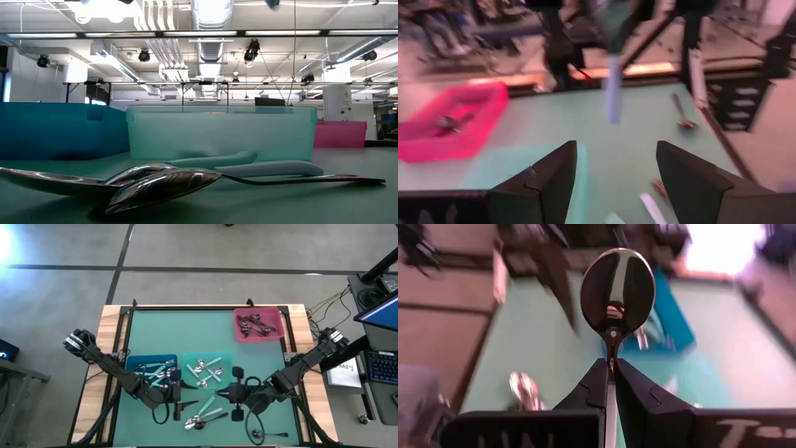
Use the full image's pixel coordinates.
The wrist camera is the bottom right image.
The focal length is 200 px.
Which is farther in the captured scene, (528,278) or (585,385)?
(528,278)

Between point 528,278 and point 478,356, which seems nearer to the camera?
point 528,278

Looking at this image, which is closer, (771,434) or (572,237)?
(771,434)

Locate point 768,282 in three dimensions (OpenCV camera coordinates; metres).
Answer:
(2.063, -0.635, 2.400)

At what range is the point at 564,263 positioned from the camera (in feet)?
0.610

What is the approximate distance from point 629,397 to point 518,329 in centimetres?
40.6

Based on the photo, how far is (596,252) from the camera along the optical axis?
203 millimetres

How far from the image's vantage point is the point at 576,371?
39.3 centimetres

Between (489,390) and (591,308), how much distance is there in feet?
1.018

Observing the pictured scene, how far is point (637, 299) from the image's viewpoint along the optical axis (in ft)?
0.370

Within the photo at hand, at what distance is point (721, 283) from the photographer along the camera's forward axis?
68.9 cm

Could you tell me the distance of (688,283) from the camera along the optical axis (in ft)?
2.177

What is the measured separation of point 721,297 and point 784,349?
213 millimetres

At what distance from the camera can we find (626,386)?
0.253ft

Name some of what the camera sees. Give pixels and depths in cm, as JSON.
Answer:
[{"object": "shiny spoon", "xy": [617, 285], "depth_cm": 11.2}]

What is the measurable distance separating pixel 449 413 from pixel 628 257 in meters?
0.333

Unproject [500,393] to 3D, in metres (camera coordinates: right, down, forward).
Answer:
(-0.162, 0.098, 0.345)

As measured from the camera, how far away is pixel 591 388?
0.238 ft
